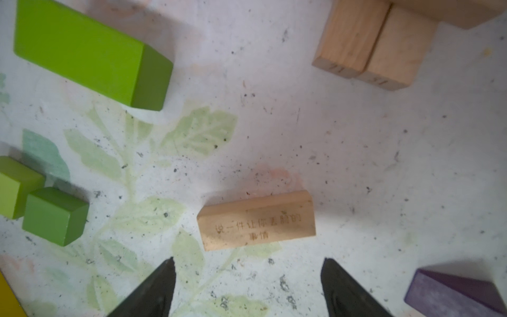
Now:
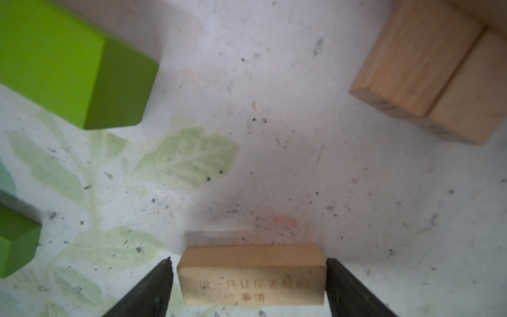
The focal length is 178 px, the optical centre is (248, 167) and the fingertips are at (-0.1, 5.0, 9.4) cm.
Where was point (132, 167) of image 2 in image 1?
[157, 145]
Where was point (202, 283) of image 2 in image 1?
[217, 228]
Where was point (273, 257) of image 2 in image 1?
[272, 200]
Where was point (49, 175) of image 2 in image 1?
[95, 160]
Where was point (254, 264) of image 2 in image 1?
[256, 207]
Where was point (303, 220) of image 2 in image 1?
[293, 170]
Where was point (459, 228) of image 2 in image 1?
[418, 161]
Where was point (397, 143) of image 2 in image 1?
[354, 98]
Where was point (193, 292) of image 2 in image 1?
[211, 237]
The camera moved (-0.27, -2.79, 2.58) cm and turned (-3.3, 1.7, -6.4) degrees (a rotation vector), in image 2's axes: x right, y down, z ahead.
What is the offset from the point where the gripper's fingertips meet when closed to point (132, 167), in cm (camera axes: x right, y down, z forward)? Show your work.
Match in image 1: (157, 145)
Lens distortion: small
With the camera's turn undone = (157, 145) rotated by (3.3, -1.7, 6.4) degrees = (153, 123)
Parallax in y = 123 - 167 = -44 px
Pixels from centre = 123 - 167 = -44 px
Depth = (focal length * move down - pixels from centre * move ahead) / parallax = (178 * (-2.79) - (-44) * 2.58) / (-44) = (-496.62 - (-113.52)) / (-44) = -383.1 / (-44) = 8.7 cm
Right of the camera = (x - centre x) * depth / focal length = (132 - 248) * 8.7 / 178 = -5.7 cm
Down from the camera = (y - centre y) * depth / focal length = (167 - 167) * 8.7 / 178 = 0.0 cm
From the fingertips = (right, down, depth) - fingertips = (-5.7, 0.0, 8.7) - (-0.1, 5.0, 9.4) = (-5.6, -5.0, -0.7) cm
If I closed now, would that point be between the fingertips? no
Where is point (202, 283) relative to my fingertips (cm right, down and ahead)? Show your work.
Match in image 1: (217, 228)
Lens distortion: small
With the camera's turn undone = (217, 228) rotated by (3.3, -1.7, 6.4) degrees = (206, 213)
Parallax in y = 213 - 283 = -70 px
Pixels from centre = 213 - 167 = 46 px
Depth = (focal length * move down - pixels from centre * move ahead) / parallax = (178 * (-2.79) - 46 * 2.58) / (-70) = (-496.62 - 118.68) / (-70) = -615.3 / (-70) = 8.8 cm
Right of the camera ~ -2.3 cm
Down from the camera ~ 5.3 cm
From the fingertips = (right, down, depth) - fingertips = (-2.3, 5.3, 8.8) - (-0.1, 5.0, 9.4) = (-2.2, 0.3, -0.6) cm
If I closed now, would that point be between the fingertips? maybe
